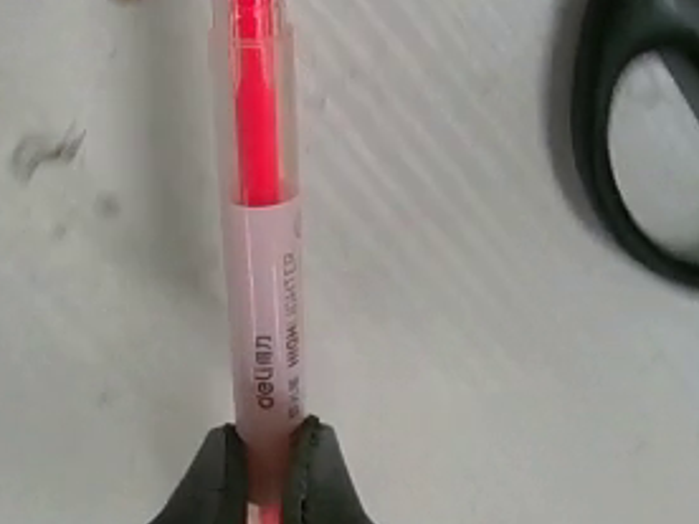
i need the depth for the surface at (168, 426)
0.17 m
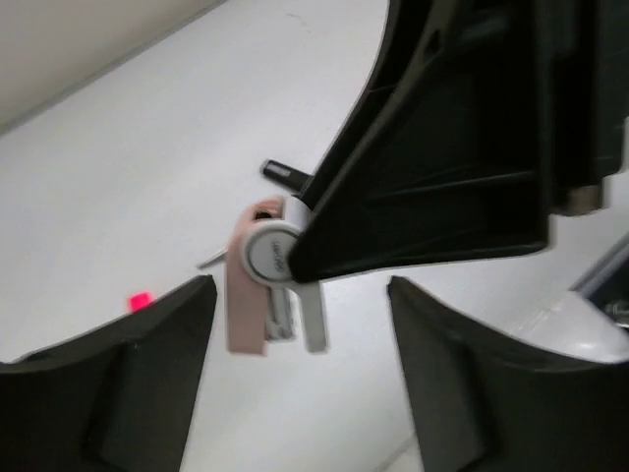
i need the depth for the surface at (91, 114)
0.59 m
